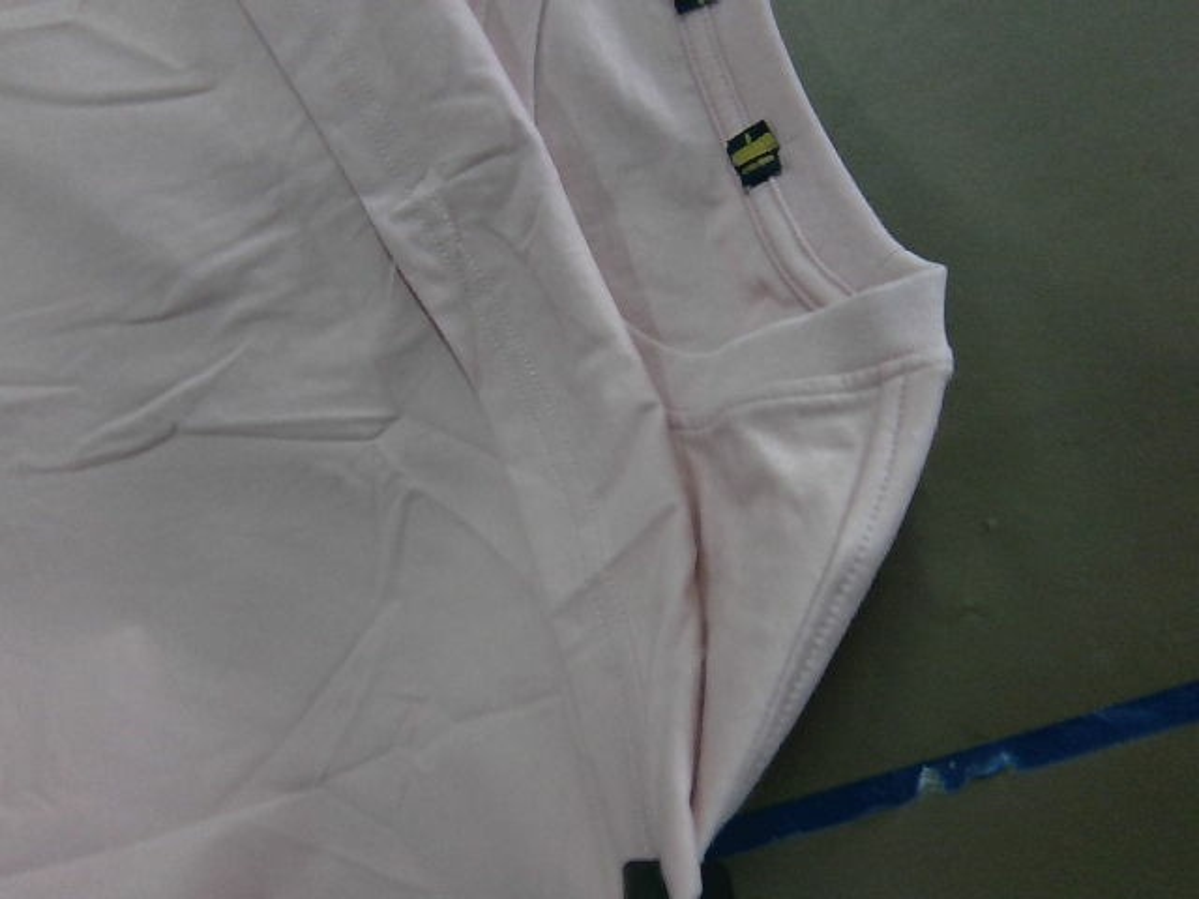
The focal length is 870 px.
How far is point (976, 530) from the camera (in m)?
0.227
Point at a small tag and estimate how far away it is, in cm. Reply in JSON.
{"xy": [752, 154], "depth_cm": 23.3}
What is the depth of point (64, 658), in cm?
28.0
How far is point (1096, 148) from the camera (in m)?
0.219
